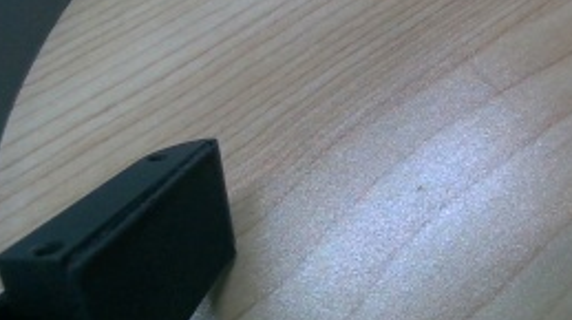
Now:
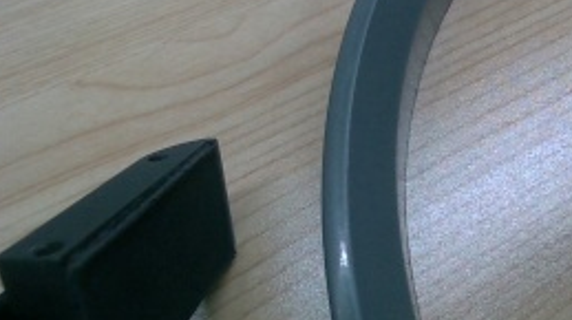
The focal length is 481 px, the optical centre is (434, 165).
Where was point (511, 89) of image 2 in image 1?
[121, 71]
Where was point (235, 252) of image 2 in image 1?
on the gripper
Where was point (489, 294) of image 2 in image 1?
hidden
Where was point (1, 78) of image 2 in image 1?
out of view
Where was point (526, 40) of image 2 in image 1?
[146, 22]
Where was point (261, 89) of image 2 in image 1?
out of view
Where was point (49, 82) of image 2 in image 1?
out of view
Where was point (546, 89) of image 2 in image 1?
[157, 66]
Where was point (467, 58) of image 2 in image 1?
[82, 46]
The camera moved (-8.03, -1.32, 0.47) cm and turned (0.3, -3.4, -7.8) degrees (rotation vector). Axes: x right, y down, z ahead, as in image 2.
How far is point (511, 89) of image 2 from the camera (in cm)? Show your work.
In image 1: (121, 71)
Lens distortion: small
Without the rotation = (121, 71) rotated by (-0.3, 3.4, 7.8) degrees = (175, 39)
Shift in x = 175 − 511 = -336 px
Pixels from centre = 175 − 434 = -259 px
Depth = (focal length × move right − pixels from centre × move ahead) ÷ shift = (481 × (-8.03) − (-259) × 0.47) ÷ (-336) = (-3862.43 − (-121.73)) ÷ (-336) = -3740.7 ÷ (-336) = 11.1 cm
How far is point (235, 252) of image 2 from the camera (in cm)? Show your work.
In image 1: it moves with the camera, so can't triangulate
Depth ≈ 9.3 cm
